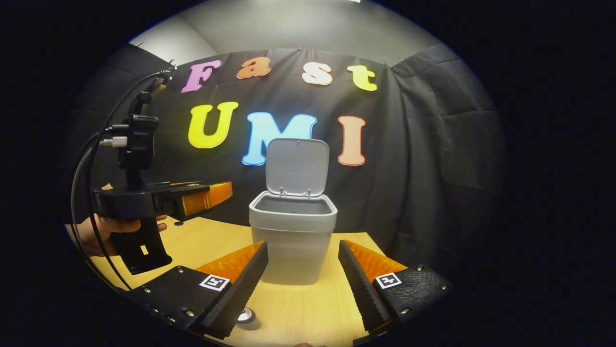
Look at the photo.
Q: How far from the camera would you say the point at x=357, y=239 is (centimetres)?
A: About 70.3 cm
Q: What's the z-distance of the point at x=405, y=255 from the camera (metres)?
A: About 0.666 m
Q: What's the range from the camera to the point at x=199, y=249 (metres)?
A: About 0.403 m
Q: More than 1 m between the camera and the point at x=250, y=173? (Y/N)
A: N
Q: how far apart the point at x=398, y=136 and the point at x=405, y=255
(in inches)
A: About 32.1 in
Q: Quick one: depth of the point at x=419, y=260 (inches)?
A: About 23.0 in
